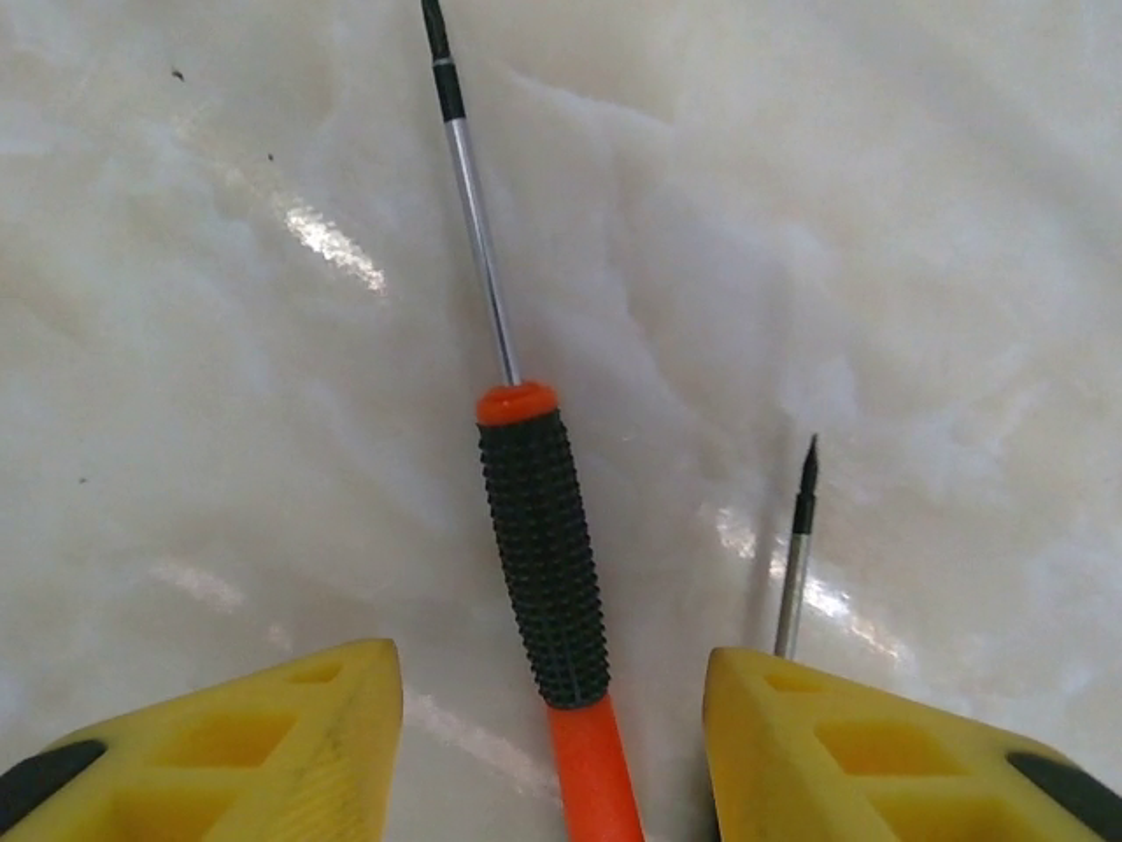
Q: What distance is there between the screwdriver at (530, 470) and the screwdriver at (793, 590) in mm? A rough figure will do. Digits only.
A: 50
